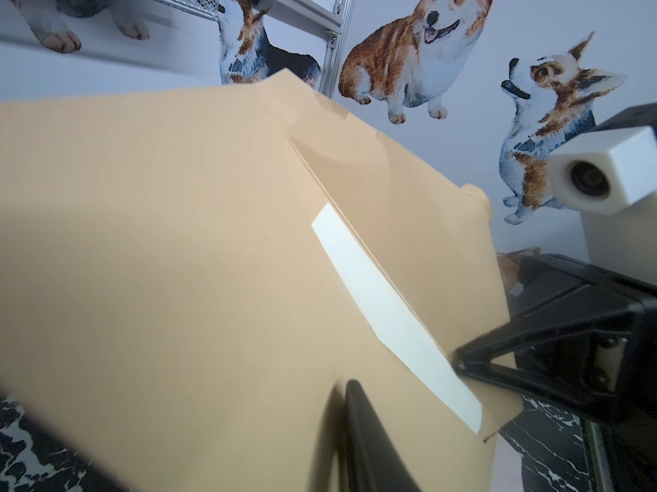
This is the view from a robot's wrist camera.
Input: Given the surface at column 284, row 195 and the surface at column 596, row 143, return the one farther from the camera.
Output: surface at column 596, row 143
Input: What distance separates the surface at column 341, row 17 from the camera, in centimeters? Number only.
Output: 66.3
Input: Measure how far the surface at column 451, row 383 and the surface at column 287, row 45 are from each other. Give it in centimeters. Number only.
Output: 69.6
